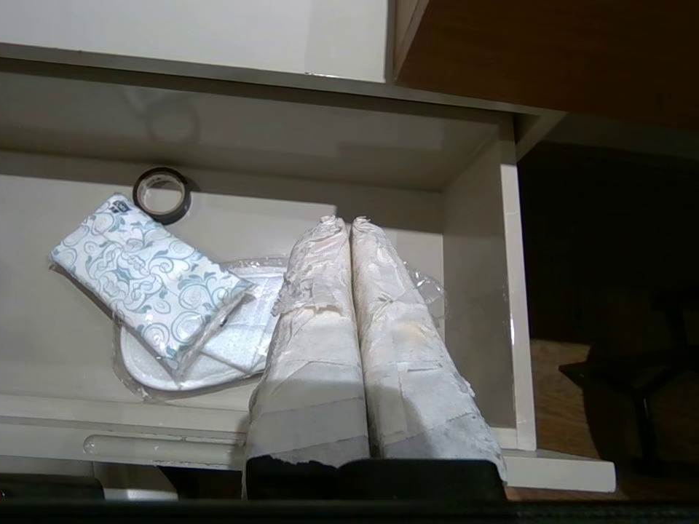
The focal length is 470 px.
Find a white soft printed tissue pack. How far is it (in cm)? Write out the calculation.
Pixel: (170, 293)
Opposite edges: (113, 314), (182, 241)
Size in the image = √((182 - 113)² + (314 - 241)²) = 100 px
Real size ≈ 9.5 cm
Depth = focal length × real size / size in the image = 470 × 9.5 / 100 = 44.6 cm
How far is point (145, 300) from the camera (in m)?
0.430
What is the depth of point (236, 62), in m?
0.358
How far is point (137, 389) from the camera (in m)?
0.476
